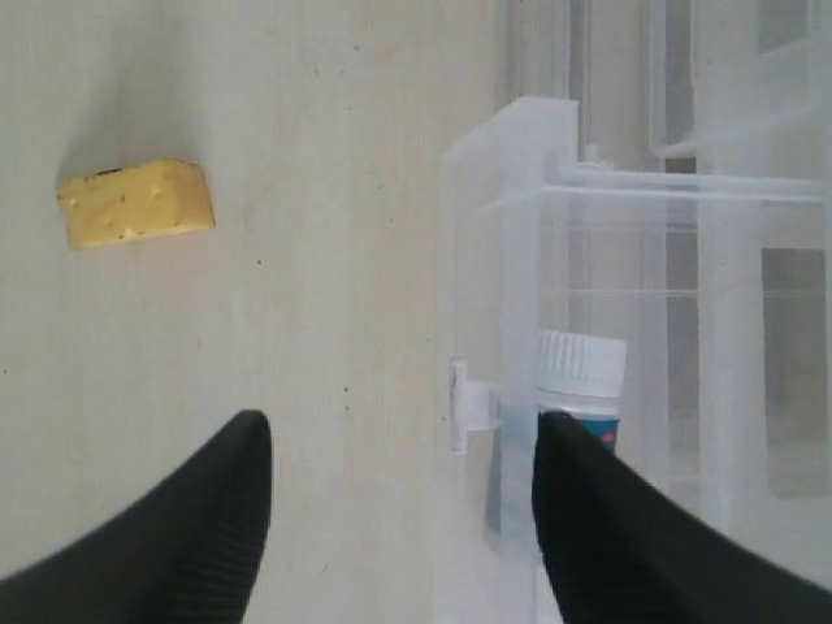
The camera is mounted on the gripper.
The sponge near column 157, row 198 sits 9.2 inches from the gripper's fingertips.
